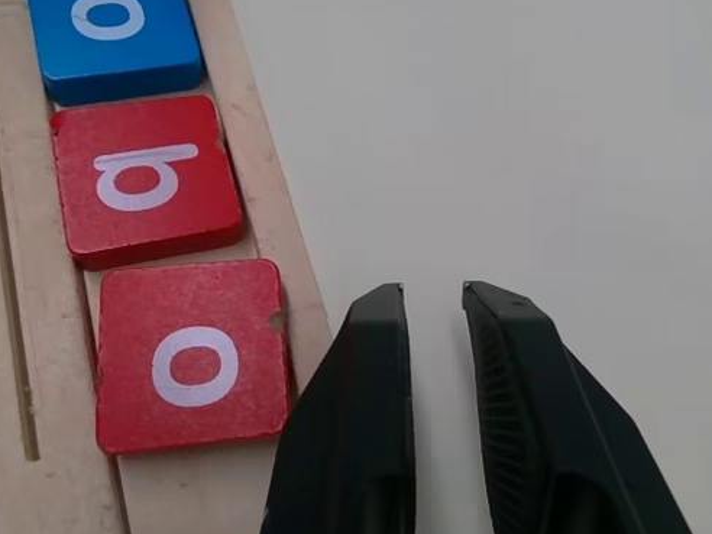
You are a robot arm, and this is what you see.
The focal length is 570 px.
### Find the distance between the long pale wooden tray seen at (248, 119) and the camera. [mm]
124

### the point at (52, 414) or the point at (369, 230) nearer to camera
point at (52, 414)

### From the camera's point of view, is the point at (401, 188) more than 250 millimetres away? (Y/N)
N

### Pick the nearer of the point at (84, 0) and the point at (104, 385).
point at (104, 385)

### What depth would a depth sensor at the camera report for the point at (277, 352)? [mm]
104

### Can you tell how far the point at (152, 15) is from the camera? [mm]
122

